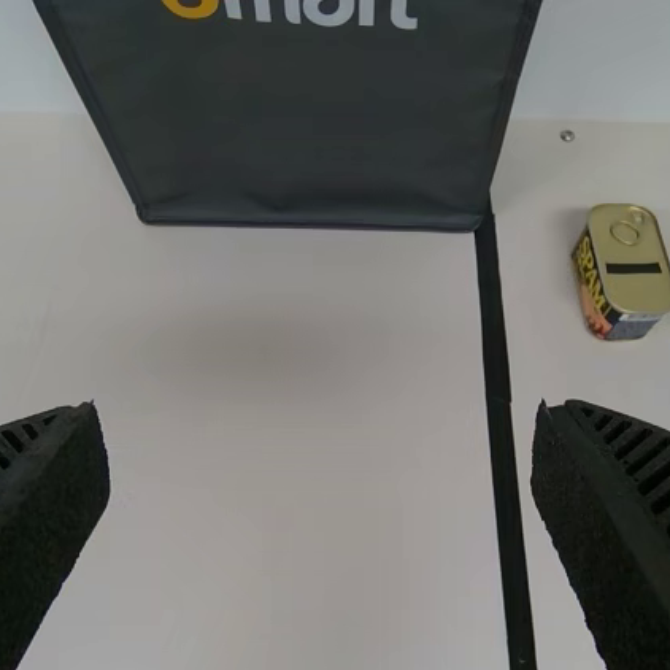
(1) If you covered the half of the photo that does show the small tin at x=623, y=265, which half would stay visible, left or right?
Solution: left
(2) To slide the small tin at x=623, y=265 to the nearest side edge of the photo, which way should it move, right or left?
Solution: right
